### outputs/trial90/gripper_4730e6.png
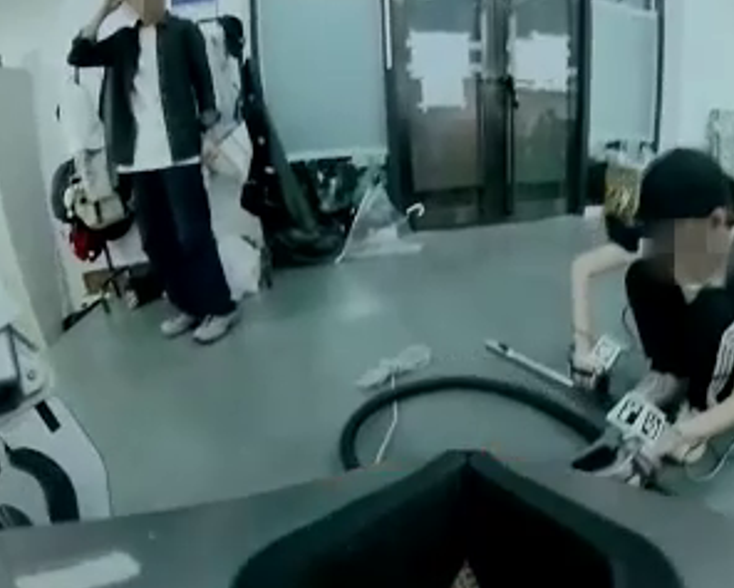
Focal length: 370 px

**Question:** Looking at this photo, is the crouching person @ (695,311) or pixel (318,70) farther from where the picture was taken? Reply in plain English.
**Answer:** Comparing the crouching person @ (695,311) with pixel (318,70), the object at greater depth is pixel (318,70).

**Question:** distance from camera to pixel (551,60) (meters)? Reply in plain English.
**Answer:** Pixel (551,60) sits 2.49 m from the camera.

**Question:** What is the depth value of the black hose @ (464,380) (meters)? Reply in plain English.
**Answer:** The black hose @ (464,380) appears at a camera distance of 1.20 m.

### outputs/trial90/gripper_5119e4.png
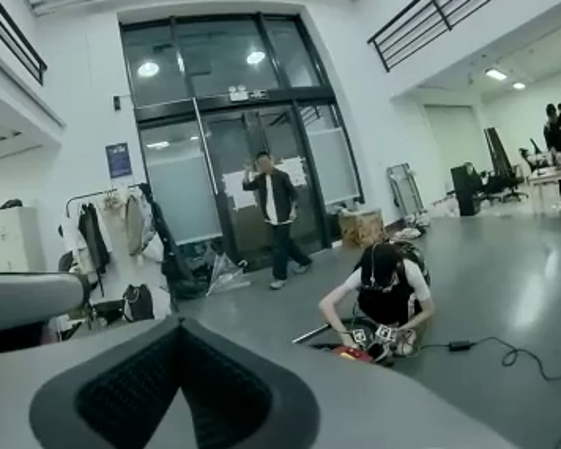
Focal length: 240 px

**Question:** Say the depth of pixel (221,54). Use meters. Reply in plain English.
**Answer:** Looking through the camera, pixel (221,54) is about 3.48 m away.

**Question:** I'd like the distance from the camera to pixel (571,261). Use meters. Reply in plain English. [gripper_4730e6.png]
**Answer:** Measured from the camera, pixel (571,261) is 2.11 m away.

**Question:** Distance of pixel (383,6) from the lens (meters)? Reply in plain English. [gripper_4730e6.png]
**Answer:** The estimated depth of pixel (383,6) from the camera is 2.34 m.

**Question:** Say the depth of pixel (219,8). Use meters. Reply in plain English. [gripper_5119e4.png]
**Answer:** The depth at pixel (219,8) is 3.25 m.

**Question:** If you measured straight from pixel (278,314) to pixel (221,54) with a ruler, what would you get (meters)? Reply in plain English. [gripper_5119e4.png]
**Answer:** A straight line from pixel (278,314) to pixel (221,54) would be 4.08 m long.

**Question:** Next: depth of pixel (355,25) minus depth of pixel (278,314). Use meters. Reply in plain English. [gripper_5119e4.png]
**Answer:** The depth of pixel (355,25) exceeds that of pixel (278,314) by 2.09 m.

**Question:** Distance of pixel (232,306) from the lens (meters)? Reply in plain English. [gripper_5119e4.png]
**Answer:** In camera coordinates, pixel (232,306) has a depth of 2.56 m.

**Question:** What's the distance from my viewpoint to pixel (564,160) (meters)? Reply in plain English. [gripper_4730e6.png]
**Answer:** In camera coordinates, pixel (564,160) has a depth of 2.83 m.

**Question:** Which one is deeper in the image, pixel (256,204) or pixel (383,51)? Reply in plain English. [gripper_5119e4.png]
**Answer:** Comparing pixel (383,51) with pixel (256,204), the object at greater depth is pixel (383,51).

